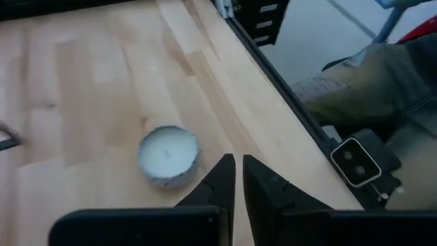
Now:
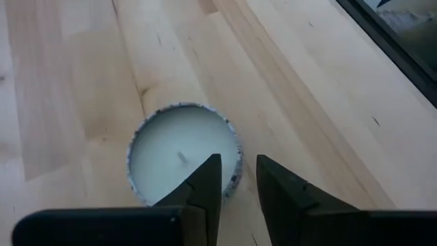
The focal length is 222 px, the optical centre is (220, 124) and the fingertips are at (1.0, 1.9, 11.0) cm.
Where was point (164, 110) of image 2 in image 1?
[159, 128]
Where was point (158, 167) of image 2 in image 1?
[155, 157]
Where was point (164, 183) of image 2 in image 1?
[159, 166]
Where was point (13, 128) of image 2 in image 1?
[56, 136]
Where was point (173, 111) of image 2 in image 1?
[163, 129]
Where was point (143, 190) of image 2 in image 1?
[148, 169]
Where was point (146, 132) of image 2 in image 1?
[149, 139]
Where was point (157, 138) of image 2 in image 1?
[155, 142]
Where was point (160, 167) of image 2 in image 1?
[156, 157]
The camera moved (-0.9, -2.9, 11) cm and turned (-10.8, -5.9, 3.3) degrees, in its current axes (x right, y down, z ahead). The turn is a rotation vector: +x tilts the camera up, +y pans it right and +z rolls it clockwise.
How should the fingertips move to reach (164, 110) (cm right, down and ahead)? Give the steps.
Same point in image 1: (159, 128)
Lens distortion: small
Without the rotation = (159, 128) rotated by (10.8, 5.9, -3.3) degrees = (182, 89)
Shift in y = 89 - 110 = -21 px
Pixels from centre = 89 - 124 = -35 px
Depth = (focal length * move down - pixels from centre * move ahead) / shift = (222 * (-2.9) - (-35) * 11) / (-21) = (-643.8 - (-385)) / (-21) = -258.8 / (-21) = 12.3 cm
Right of the camera = (x - centre x) * depth / focal length = (164 - 220) * 12.3 / 222 = -3.1 cm
Down from the camera = (y - centre y) * depth / focal length = (110 - 124) * 12.3 / 222 = -0.8 cm
Offset = (right, down, depth) - fingertips = (-3.1, -0.8, 12.3) - (1.0, 1.9, 11.0) = (-4.1, -2.7, 1.3) cm
Between the fingers? no
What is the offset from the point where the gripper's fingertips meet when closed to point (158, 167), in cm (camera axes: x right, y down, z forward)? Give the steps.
Same point in image 1: (155, 157)
Lens distortion: small
Without the rotation = (155, 157) rotated by (10.8, 5.9, -3.3) degrees = (181, 118)
Shift in y = 118 - 167 = -49 px
Pixels from centre = 118 - 124 = -6 px
Depth = (focal length * move down - pixels from centre * move ahead) / shift = (222 * (-2.9) - (-6) * 11) / (-49) = (-643.8 - (-66)) / (-49) = -577.8 / (-49) = 11.8 cm
Right of the camera = (x - centre x) * depth / focal length = (158 - 220) * 11.8 / 222 = -3.3 cm
Down from the camera = (y - centre y) * depth / focal length = (167 - 124) * 11.8 / 222 = 2.3 cm
Offset = (right, down, depth) - fingertips = (-3.3, 2.3, 11.8) - (1.0, 1.9, 11.0) = (-4.3, 0.4, 0.8) cm
Between the fingers? maybe
